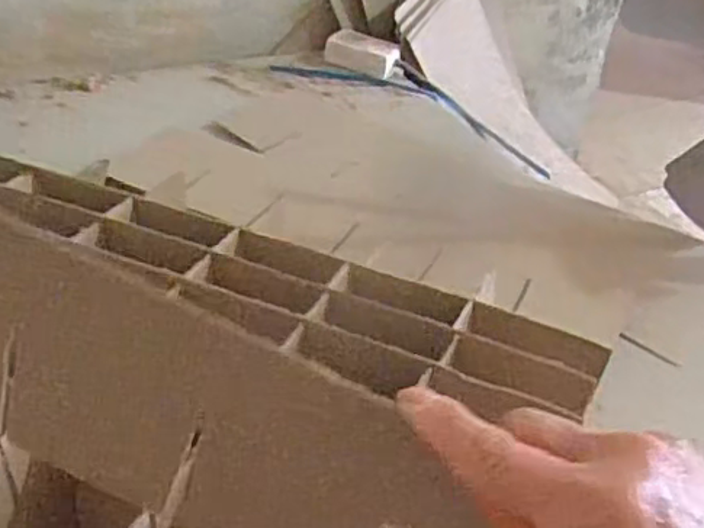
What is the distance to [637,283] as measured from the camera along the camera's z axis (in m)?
0.679

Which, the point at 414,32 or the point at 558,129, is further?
the point at 558,129

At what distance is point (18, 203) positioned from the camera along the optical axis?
0.512 m

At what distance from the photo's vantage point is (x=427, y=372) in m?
0.448

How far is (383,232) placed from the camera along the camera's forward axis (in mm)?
710

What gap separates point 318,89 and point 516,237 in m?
0.348

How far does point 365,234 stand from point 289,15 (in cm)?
42.4

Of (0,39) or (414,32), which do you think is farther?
(414,32)

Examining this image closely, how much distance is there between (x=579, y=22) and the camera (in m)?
1.271

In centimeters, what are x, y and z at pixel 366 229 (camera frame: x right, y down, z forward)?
(1.2, -2.9, 70.9)

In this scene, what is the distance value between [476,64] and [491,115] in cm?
7.3

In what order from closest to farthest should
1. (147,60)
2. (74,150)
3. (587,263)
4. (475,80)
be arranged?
(587,263), (74,150), (147,60), (475,80)

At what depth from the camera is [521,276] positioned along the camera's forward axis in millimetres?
667

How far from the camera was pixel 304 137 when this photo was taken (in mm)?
856

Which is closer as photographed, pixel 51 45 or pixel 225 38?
pixel 51 45

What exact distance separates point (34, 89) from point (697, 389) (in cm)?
70.4

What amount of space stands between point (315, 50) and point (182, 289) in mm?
633

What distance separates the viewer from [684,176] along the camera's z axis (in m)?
0.760

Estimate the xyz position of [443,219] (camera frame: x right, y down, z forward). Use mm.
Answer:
(82, -40, 737)

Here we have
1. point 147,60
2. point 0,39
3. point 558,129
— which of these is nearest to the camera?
point 0,39

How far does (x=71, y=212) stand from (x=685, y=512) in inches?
16.40

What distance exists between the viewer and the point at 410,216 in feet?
2.417

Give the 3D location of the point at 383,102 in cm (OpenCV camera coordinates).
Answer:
(3.6, -18.4, 93.4)
